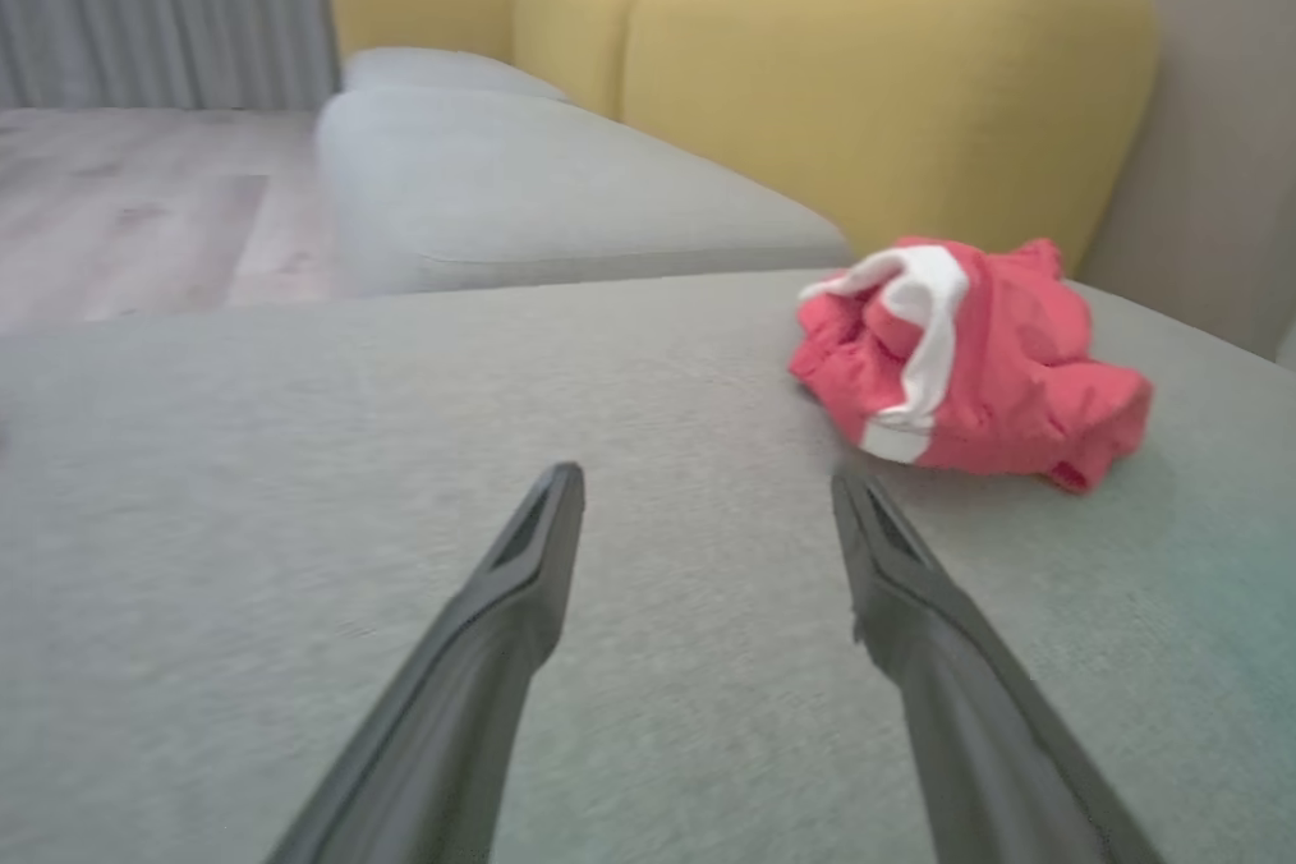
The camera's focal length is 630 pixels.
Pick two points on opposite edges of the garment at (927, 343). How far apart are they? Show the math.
Physical size ≈ 14.7 cm
Edge pixels: (801, 322), (1148, 381)
Size in pixels = sqrt((1148 - 801)^2 + (381 - 322)^2) = 352 px
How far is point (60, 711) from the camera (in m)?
0.138
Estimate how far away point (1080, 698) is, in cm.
18.7
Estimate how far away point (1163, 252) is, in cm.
81.2
